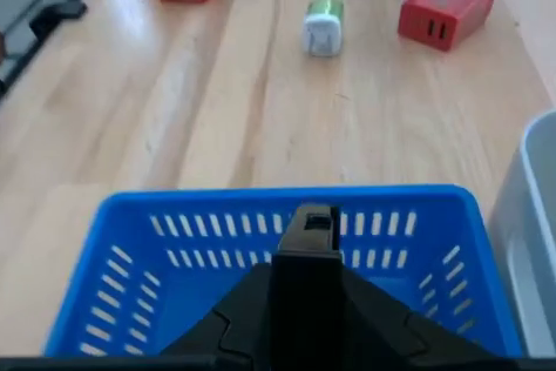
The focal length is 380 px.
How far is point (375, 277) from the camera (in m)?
0.182
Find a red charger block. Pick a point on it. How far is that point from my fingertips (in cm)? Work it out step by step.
Where the fingertips would meet: at (298, 279), depth: about 10.9 cm
Red charger block: at (438, 21), depth: about 27.1 cm
Forward = object depth - fingertip depth = 27.1 - 10.9 = 16.2 cm
Right of the fingertips: about 11.6 cm
Down from the fingertips: about -15.6 cm
Distance = sqrt(forward^2 + right^2 + down^2) = sqrt(16.2^2 + 11.6^2 + (-15.6)^2) = 25.3 cm
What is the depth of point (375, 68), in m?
0.281
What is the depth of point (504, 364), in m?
0.037
